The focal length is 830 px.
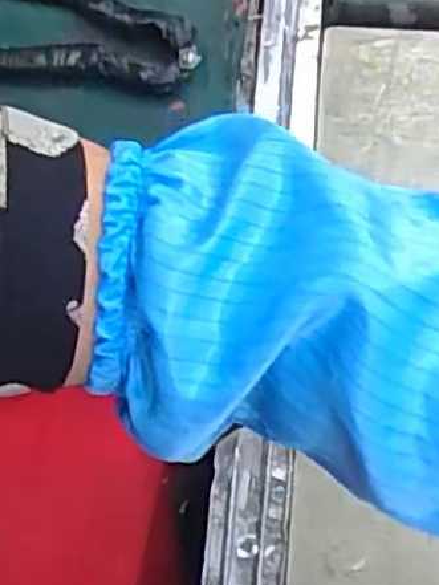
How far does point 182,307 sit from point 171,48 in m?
0.334

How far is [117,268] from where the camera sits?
224 mm

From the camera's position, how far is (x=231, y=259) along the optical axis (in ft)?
0.718

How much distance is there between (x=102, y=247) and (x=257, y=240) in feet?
0.137

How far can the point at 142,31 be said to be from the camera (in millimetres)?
514

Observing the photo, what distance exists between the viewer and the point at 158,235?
21.5 cm

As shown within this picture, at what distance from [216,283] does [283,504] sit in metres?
0.254

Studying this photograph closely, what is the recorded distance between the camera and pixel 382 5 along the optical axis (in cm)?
60.5

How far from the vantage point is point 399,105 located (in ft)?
1.750

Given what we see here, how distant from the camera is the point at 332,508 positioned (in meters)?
0.427

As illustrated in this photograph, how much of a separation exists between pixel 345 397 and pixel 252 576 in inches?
9.87

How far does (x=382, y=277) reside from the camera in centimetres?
20.0

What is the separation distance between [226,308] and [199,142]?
0.060m

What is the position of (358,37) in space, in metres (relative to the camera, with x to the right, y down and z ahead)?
(0.095, -0.175, 0.559)

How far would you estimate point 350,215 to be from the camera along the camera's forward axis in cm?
21.0

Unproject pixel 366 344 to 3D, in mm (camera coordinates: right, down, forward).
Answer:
(35, 12, 200)

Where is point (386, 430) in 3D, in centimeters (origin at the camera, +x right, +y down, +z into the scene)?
(4.2, 3.4, 21.0)

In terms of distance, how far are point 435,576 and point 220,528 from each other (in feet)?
0.358
